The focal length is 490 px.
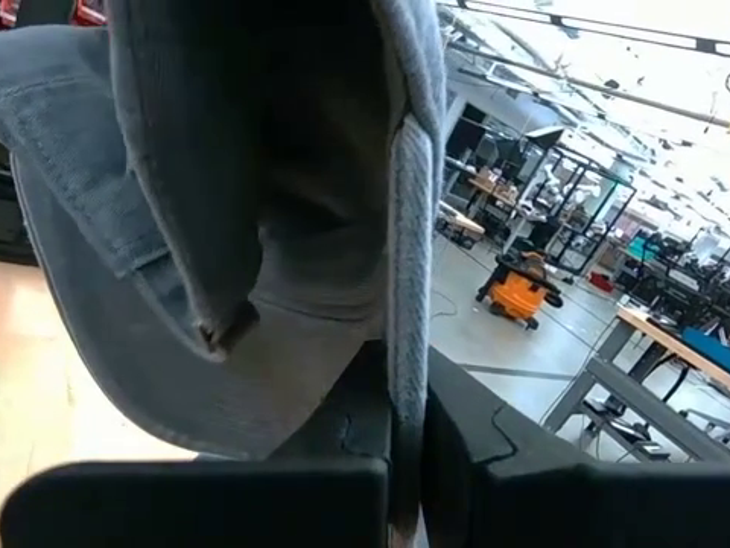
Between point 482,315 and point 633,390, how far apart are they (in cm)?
179.6

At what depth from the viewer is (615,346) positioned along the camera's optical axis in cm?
253.8

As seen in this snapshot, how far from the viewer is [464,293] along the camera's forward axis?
4.474 m

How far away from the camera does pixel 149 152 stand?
0.116 m

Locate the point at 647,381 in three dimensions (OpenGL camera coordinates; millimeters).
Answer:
(1657, -632, -2925)

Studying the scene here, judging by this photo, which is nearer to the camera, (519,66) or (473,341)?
(473,341)

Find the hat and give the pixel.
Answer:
[253, 229]

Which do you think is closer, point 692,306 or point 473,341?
point 692,306

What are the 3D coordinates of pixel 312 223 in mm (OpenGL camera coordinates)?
(-16, 15, -144)

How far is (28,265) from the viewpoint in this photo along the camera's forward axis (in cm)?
50.1

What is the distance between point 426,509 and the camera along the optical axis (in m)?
0.084

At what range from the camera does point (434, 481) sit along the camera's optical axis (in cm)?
7.9

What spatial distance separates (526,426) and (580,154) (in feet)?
19.576

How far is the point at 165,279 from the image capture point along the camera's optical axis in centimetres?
14.3

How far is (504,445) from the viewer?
2.46 inches

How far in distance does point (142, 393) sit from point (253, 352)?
34 millimetres

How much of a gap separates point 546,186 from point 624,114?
1.028m

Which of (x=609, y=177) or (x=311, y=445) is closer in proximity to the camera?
(x=311, y=445)
